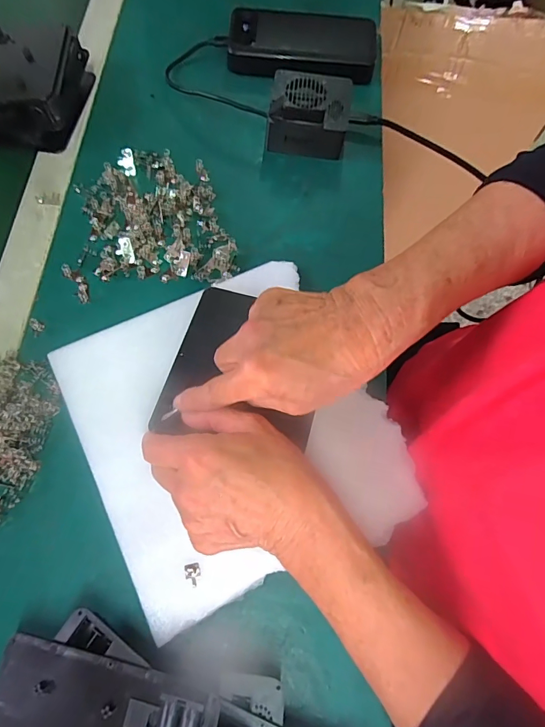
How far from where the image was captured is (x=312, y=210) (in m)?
0.414

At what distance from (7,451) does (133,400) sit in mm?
97

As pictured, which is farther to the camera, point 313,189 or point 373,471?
point 313,189

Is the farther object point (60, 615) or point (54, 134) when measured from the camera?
point (54, 134)

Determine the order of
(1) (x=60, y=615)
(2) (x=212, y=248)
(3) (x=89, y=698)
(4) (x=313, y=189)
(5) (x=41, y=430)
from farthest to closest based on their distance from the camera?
(4) (x=313, y=189) > (2) (x=212, y=248) > (5) (x=41, y=430) > (1) (x=60, y=615) > (3) (x=89, y=698)

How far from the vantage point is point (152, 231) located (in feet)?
1.256

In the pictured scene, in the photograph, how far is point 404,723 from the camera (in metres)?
0.228

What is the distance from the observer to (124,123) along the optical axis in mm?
424

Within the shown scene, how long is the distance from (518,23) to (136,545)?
956 millimetres

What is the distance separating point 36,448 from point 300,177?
1.121ft

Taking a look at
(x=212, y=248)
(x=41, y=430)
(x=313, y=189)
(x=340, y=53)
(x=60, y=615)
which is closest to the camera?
(x=60, y=615)

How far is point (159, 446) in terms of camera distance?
0.258 m

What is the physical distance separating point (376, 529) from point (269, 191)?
0.314 metres

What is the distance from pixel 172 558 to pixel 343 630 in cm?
11.6

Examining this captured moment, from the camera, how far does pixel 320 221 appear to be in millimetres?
411

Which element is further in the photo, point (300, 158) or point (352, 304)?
point (300, 158)

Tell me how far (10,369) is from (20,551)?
0.447 feet

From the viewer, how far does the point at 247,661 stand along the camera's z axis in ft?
0.858

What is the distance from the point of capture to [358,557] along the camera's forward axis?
243 millimetres

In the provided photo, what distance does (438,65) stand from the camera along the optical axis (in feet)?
2.645

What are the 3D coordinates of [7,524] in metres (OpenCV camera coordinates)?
(-0.188, 0.113, 0.275)

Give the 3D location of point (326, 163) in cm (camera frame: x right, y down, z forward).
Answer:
(5.0, -19.8, 43.9)

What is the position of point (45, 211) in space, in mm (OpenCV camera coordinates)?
(-213, -140, 382)
